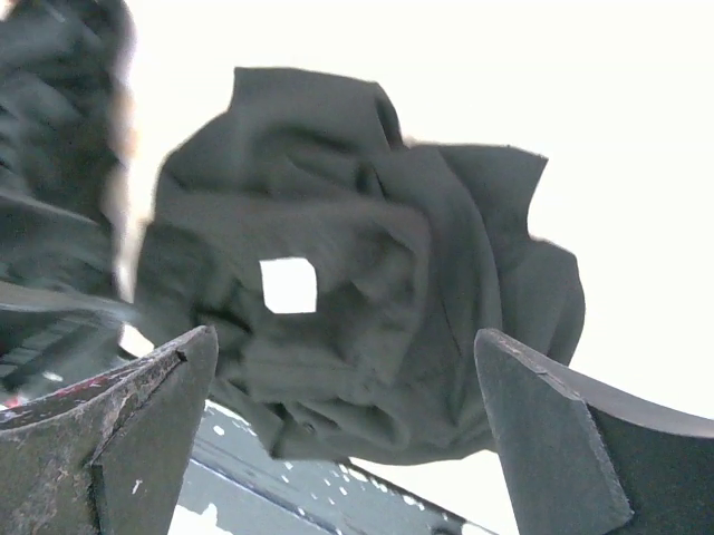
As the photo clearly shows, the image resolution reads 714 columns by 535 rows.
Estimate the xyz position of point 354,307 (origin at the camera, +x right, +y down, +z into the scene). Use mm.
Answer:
(-2, 24, 298)

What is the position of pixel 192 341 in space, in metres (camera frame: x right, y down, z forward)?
(-0.048, 0.021, 0.127)

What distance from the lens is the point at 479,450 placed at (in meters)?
0.333

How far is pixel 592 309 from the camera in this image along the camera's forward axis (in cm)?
33.5

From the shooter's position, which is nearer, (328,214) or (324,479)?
(328,214)

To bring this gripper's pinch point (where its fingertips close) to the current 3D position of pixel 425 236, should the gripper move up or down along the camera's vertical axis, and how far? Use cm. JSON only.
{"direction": "up", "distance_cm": 4.3}

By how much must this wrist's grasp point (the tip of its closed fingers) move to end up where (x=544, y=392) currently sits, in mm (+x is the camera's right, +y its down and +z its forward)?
(46, 7, -52)

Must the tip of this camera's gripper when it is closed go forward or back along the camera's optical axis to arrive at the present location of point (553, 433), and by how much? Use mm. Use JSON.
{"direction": "back", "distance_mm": 57}

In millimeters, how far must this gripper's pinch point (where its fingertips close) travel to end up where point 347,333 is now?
149

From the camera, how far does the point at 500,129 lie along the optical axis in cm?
34.9

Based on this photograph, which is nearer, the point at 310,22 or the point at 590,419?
the point at 590,419

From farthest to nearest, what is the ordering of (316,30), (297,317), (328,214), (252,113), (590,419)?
1. (316,30)
2. (252,113)
3. (297,317)
4. (328,214)
5. (590,419)

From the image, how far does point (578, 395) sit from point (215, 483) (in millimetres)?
430

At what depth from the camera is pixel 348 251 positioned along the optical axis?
277mm

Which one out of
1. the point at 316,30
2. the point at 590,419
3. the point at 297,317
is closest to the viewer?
the point at 590,419

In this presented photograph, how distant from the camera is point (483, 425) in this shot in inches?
12.52

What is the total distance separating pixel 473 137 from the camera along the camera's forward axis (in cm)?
35.5

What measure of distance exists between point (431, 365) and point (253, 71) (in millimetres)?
270

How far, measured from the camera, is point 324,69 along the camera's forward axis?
1.271 ft

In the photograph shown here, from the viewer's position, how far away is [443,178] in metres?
0.306

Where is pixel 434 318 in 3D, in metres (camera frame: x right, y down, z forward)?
(0.058, 0.035, 0.327)

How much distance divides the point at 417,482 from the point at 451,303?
6.71 inches

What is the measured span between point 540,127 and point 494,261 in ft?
0.388

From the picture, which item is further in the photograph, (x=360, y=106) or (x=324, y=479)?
(x=324, y=479)

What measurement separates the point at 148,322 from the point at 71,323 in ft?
0.312

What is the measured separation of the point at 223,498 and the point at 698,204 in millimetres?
481

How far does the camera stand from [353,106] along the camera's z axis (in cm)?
32.1
